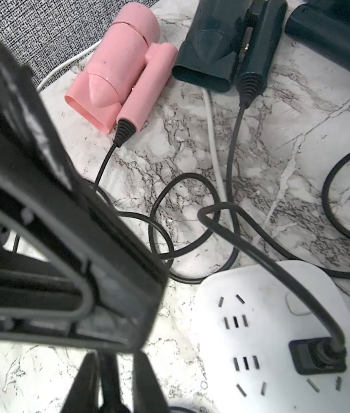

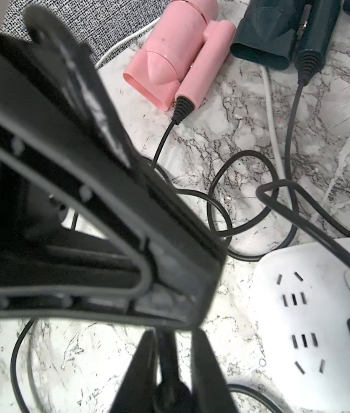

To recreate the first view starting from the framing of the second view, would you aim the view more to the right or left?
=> Right
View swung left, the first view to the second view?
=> Yes
